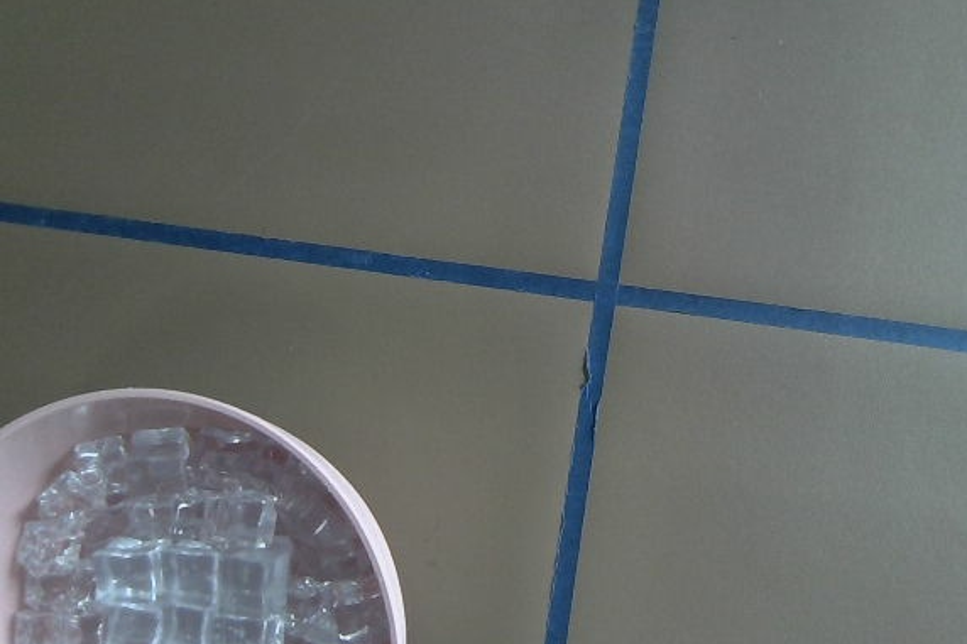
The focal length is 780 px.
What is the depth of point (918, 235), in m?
0.37
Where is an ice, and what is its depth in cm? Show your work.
Position in the image: (129, 562)
Edges: (124, 538), (130, 600)
Apparent size = sqrt((130 - 124)^2 + (600 - 538)^2) = 62 px
Real size ≈ 2.6 cm
Depth = focal length * real size / apparent size = 780 * 2.6 / 62 = 32.7 cm
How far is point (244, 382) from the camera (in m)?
0.39
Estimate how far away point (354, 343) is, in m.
0.38
